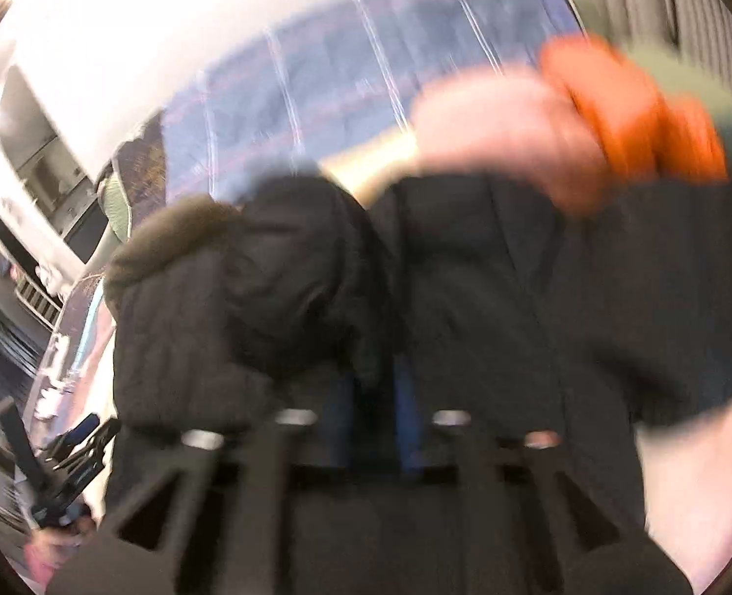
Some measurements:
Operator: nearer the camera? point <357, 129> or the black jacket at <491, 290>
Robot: The black jacket at <491, 290>
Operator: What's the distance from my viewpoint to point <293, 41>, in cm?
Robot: 66.8 cm
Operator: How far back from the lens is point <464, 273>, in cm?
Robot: 21.1 cm
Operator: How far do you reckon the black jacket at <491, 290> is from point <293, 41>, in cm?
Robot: 97.6 cm
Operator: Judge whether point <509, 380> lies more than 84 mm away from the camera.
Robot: Yes
